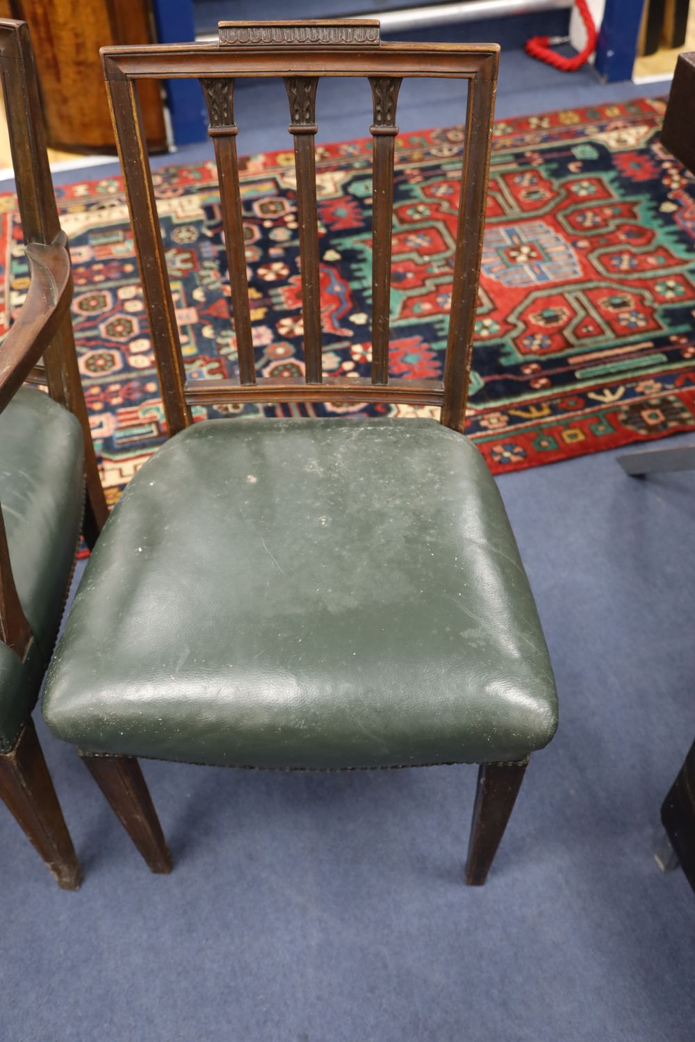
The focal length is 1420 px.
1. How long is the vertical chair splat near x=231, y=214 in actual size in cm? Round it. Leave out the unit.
34
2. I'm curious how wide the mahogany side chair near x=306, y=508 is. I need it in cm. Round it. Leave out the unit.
41
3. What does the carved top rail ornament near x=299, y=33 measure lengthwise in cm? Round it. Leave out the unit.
17
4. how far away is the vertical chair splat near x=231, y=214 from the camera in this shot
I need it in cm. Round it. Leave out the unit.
161
